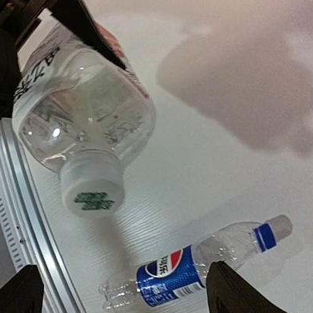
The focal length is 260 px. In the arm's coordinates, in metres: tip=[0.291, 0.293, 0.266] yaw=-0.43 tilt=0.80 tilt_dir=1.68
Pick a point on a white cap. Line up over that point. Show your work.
White cap: at (93, 189)
Where the gripper would land: (216, 223)
Error right in the image: about -0.018 m
Error up in the image: about 0.038 m
Image right, in the arm's axes = (cos(yaw), sin(yaw)) = (cos(-0.43), sin(-0.43)) = (0.909, -0.417)
Image up, in the arm's axes = (-sin(yaw), cos(yaw)) = (0.417, 0.909)
Move = error right * image right + error up * image up = -0.018 * (0.909, -0.417) + 0.038 * (0.417, 0.909) = (-0.001, 0.042) m
New position = tip + move = (0.291, 0.293) + (-0.001, 0.042) = (0.290, 0.335) m
Distance to move = sqrt((-0.001)^2 + 0.042^2) = 0.042 m
Lined up already (within 0.02 m)? 0.042 >= 0.02, so no
